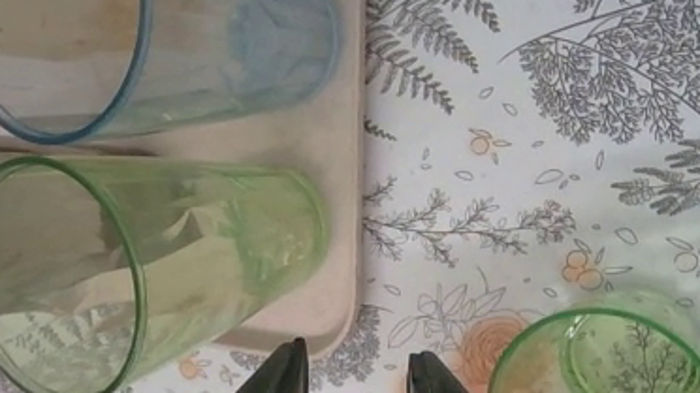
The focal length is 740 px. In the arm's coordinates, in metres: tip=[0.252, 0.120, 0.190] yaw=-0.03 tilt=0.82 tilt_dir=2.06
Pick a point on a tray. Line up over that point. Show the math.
Tray: at (313, 136)
Spot straight below the gripper: (565, 248)
Error right in the picture ~ -0.116 m
Error up in the picture ~ 0.044 m
Picture right, in the arm's axes = (cos(yaw), sin(yaw)) = (cos(-0.03), sin(-0.03)) = (1.000, -0.030)
Picture up, in the arm's axes = (-sin(yaw), cos(yaw)) = (0.030, 1.000)
Move = error right * picture right + error up * picture up = -0.116 * (1.000, -0.030) + 0.044 * (0.030, 1.000) = (-0.115, 0.047) m
Goal = tip + move = (0.252, 0.120) + (-0.115, 0.047) = (0.137, 0.167) m
Distance to move = sqrt((-0.115)**2 + 0.047**2) = 0.124 m
Lined up before moving (within 0.02 m)? 0.124 >= 0.02, so no
